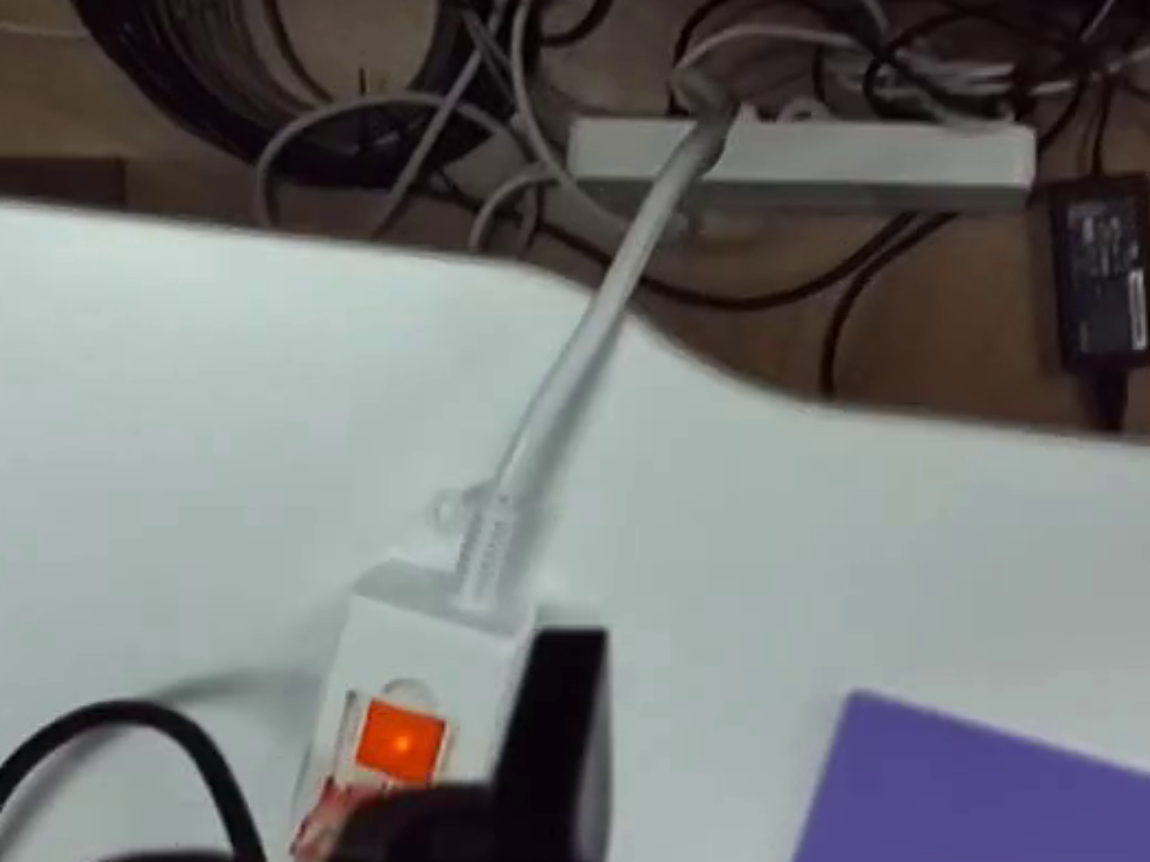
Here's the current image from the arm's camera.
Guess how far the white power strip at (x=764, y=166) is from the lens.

roughly 1185 millimetres

